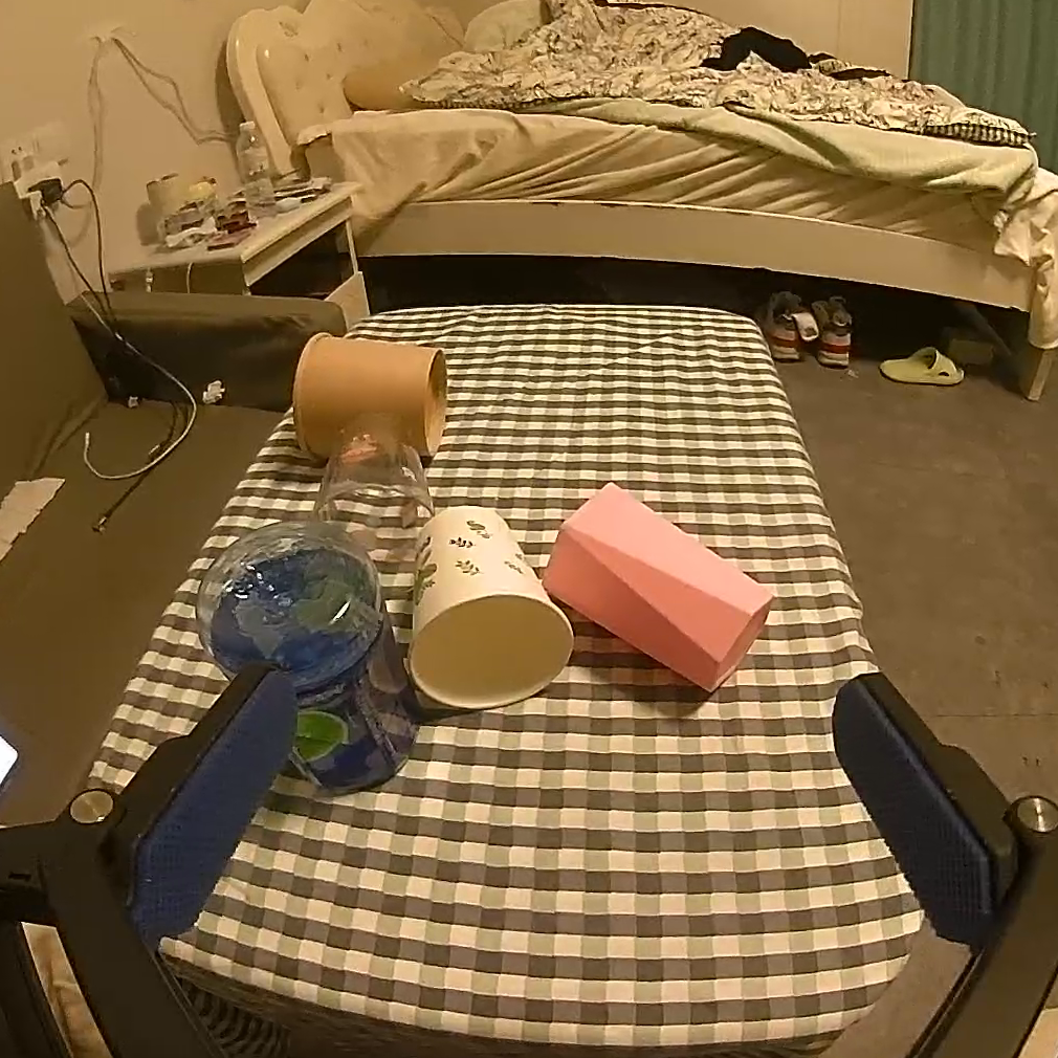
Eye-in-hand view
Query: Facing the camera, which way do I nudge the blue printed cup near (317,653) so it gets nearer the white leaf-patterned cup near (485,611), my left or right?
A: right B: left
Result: B
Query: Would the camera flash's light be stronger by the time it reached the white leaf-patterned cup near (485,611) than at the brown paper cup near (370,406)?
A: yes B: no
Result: A
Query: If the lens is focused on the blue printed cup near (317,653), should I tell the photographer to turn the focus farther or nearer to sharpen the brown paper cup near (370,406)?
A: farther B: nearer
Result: A
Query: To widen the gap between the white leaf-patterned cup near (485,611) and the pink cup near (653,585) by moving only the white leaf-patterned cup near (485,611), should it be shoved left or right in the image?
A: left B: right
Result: A
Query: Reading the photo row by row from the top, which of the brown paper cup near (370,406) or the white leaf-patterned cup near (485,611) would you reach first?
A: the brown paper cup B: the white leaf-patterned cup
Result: A
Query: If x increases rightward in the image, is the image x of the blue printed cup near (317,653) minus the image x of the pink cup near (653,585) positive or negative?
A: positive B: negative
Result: B
